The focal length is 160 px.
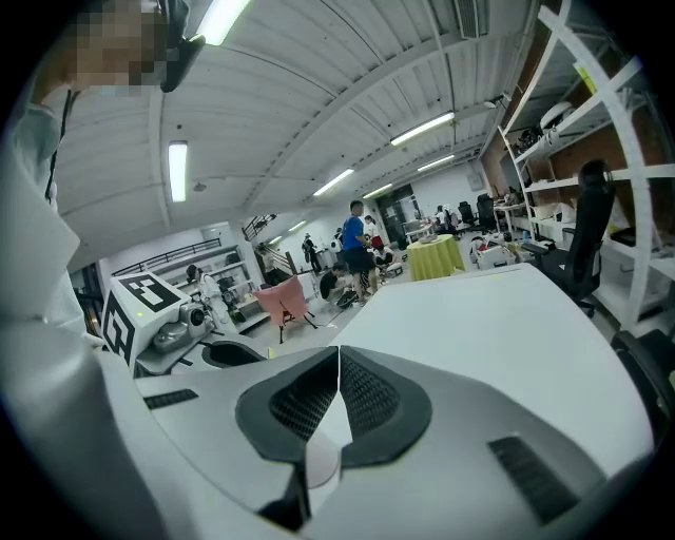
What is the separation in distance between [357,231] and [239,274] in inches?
121.37

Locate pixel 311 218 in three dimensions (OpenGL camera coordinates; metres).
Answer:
(-0.819, 1.515, -4.645)

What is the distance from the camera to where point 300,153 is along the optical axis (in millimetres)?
2657

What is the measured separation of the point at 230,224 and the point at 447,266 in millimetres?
4607

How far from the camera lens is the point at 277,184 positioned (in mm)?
3408

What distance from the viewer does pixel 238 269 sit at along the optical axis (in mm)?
3592

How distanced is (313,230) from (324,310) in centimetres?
263.2

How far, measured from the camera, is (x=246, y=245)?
12.344ft

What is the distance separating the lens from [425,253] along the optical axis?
5.677 ft

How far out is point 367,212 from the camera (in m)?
4.708

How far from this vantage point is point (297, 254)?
4924 millimetres

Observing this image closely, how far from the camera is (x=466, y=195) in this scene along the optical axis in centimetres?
430.9

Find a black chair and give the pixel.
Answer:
(585, 233)

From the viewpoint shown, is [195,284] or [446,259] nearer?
[446,259]

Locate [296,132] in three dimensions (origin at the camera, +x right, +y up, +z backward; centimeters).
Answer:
(-66.9, 218.4, -203.7)

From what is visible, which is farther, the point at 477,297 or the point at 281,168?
the point at 281,168

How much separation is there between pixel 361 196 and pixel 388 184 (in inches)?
40.63

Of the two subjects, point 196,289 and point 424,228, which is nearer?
point 196,289
